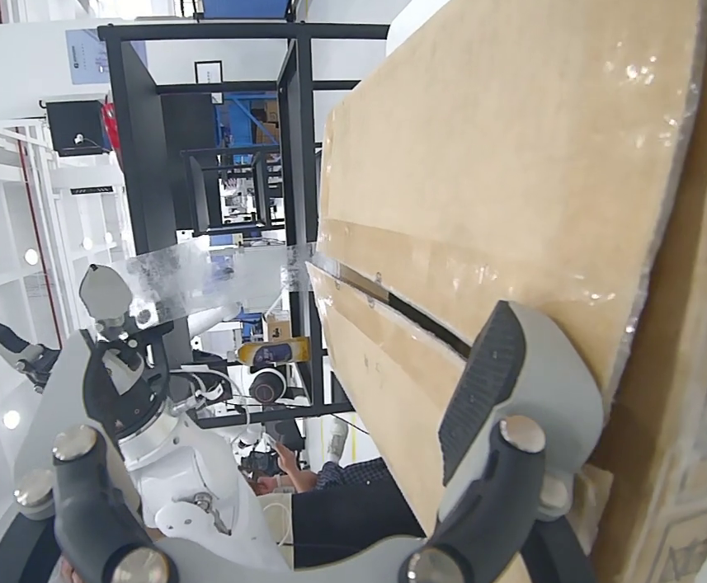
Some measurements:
Is it point x=74, y=121 or point x=97, y=476 that's closer to the camera? Point x=97, y=476.
At what distance from the camera does point x=650, y=214 appear? 80 millimeters.
Quick sanity check: point x=493, y=470 more than 130 millimeters out from the camera? No.
